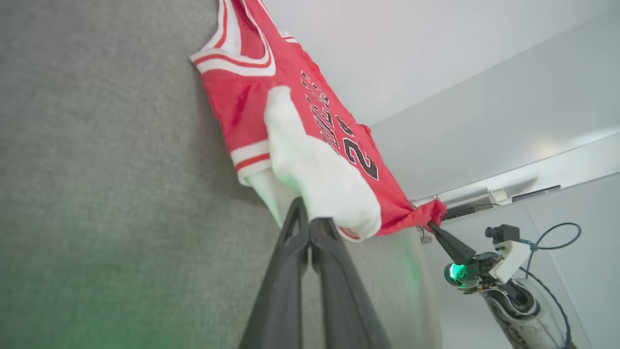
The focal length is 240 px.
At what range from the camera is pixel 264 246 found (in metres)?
0.170

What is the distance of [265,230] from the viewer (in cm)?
17.7

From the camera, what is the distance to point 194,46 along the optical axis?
203 mm

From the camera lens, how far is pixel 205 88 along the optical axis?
0.185 meters
